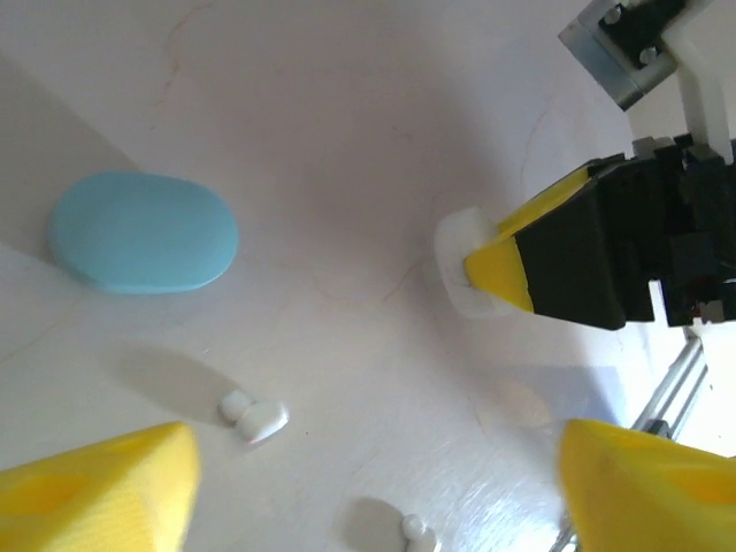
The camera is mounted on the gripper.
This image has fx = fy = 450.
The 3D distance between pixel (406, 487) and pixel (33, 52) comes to 253 mm.
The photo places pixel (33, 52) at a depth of 160 mm.
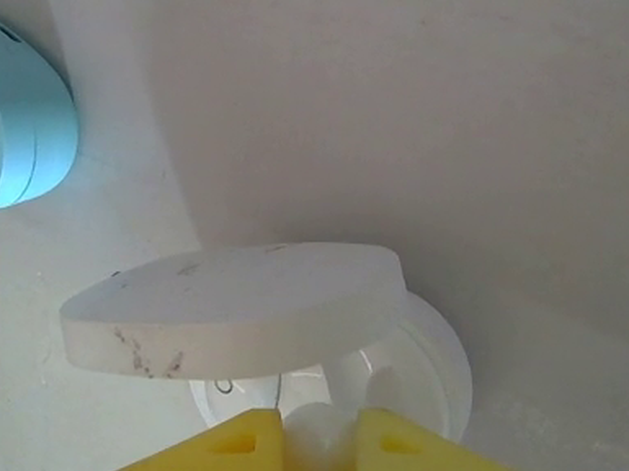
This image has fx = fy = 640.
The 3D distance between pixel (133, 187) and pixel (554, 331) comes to 101 mm.
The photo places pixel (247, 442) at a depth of 83 mm.
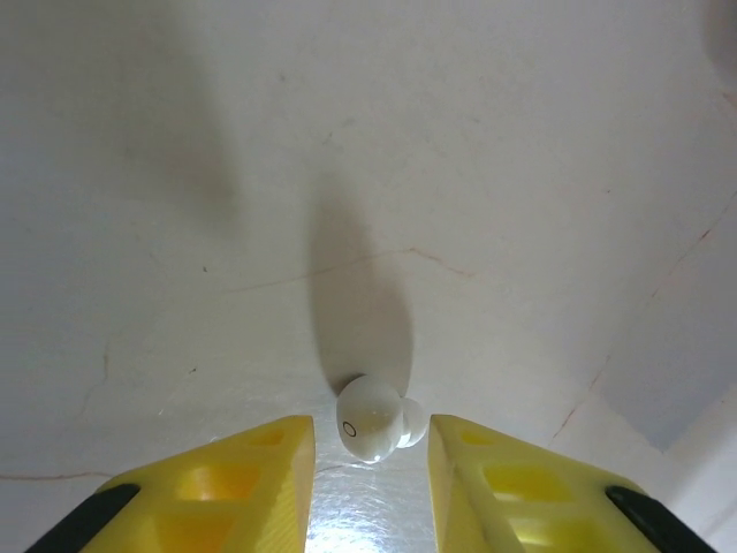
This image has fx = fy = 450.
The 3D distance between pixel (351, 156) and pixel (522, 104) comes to 37 mm.
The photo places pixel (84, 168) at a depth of 66 mm.
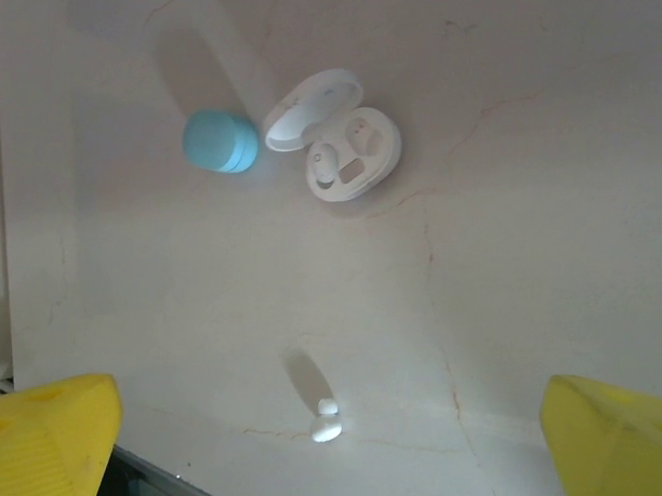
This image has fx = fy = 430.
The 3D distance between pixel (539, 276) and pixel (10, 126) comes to 705 mm.
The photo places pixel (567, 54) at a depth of 182 mm.
